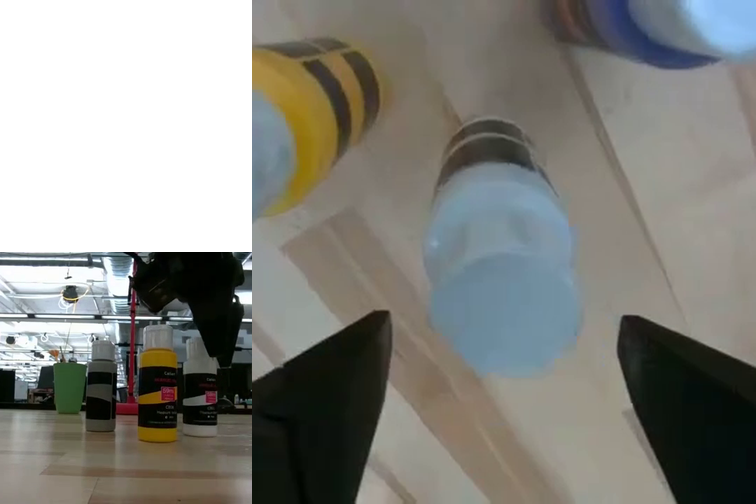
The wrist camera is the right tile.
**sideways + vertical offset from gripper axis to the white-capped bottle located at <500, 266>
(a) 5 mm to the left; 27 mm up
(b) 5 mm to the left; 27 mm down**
a

